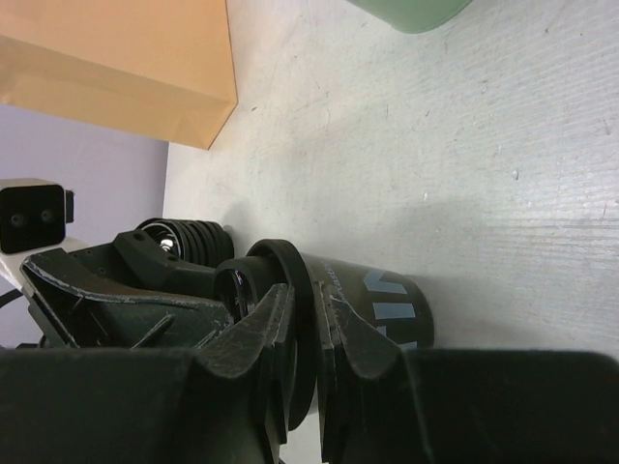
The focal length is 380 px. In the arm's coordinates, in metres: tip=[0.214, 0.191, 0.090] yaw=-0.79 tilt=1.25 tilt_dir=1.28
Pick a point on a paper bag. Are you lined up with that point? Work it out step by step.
Paper bag: at (140, 67)
Going straight down, the gripper lands at: (452, 278)
Error right in the picture ≈ -0.314 m
Error up in the picture ≈ 0.238 m
Picture right, in the arm's axes = (cos(yaw), sin(yaw)) = (cos(-0.79), sin(-0.79)) = (0.704, -0.710)
Picture up, in the arm's axes = (-sin(yaw), cos(yaw)) = (0.710, 0.704)
Move = error right × picture right + error up × picture up = -0.314 × (0.704, -0.710) + 0.238 × (0.710, 0.704) = (-0.052, 0.390) m
Goal = tip + move = (0.214, 0.191) + (-0.052, 0.390) = (0.162, 0.581) m
Distance to move = √((-0.052)² + 0.390²) = 0.393 m
Lined up (within 0.02 m)? 0.393 ≥ 0.02, so no
